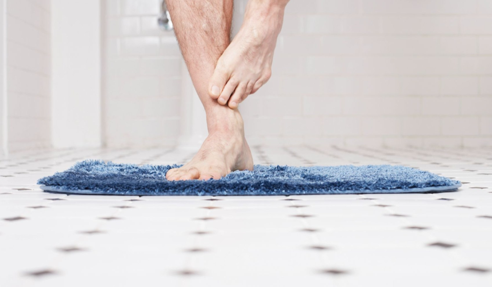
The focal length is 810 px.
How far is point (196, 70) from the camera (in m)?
1.68
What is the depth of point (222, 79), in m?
1.63
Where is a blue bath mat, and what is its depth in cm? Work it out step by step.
Position in the image: (247, 181)
Endpoints: (40, 181), (459, 184)
Size in the image = sqrt((459 - 40)**2 + (184 - 181)**2) = 419 px
True size ~ 78.0 cm
Depth = focal length * true size / size in the image = 810 * 78.0 / 419 = 150.8 cm
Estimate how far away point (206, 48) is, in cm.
167.8
